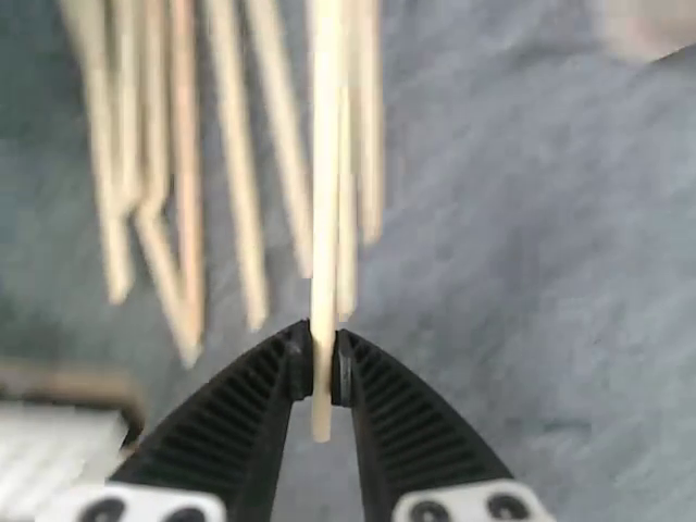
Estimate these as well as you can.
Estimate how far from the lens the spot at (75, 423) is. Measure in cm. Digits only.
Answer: 17.0
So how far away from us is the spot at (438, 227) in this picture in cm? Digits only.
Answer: 19.2
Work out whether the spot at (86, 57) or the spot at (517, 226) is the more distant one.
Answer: spot at (517, 226)
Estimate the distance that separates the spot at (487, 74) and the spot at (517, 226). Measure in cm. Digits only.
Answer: 6.0
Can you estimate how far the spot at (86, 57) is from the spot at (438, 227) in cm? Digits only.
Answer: 13.3
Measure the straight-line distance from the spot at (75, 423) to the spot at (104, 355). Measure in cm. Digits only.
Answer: 2.4
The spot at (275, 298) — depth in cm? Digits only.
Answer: 18.3
